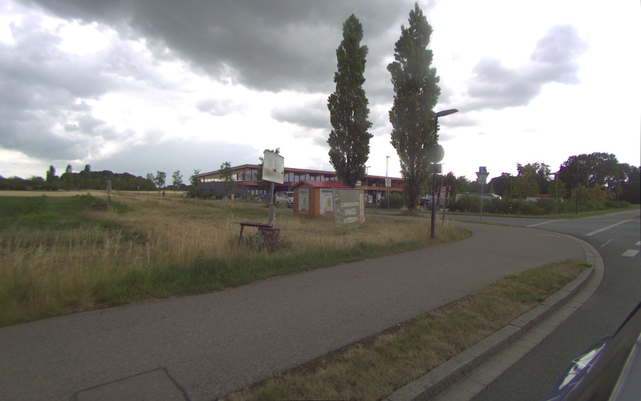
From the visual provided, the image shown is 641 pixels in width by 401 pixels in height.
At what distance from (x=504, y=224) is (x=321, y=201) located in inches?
423

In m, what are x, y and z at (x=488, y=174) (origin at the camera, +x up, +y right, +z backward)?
(1.25, 10.14, -19.47)

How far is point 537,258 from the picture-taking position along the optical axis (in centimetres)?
791

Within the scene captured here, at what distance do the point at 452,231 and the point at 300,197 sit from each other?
12.5 m

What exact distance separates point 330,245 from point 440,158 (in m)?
5.05

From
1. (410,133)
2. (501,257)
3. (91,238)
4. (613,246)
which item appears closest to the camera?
(501,257)

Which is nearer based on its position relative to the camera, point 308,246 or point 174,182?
point 308,246

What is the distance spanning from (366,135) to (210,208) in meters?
16.0

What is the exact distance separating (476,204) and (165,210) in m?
30.4

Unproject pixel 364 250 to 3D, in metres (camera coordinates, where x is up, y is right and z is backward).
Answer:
(-1.32, 1.21, -8.39)

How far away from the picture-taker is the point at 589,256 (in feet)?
27.9

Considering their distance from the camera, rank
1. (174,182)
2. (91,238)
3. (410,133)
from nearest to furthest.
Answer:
(91,238), (410,133), (174,182)

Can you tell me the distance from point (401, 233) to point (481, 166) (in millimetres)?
10224

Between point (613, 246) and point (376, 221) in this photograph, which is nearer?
point (613, 246)

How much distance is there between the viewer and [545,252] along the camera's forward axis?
29.2 feet

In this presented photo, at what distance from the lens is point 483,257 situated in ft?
26.2

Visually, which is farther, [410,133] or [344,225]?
[410,133]

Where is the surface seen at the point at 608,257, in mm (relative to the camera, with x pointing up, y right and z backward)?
(-1449, 7261, -8237)

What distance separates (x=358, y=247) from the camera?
839 centimetres

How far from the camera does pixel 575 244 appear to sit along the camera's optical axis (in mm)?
10398

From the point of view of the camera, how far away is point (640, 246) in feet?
33.0

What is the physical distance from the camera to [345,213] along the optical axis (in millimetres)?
14611

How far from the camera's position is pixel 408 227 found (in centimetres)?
1513
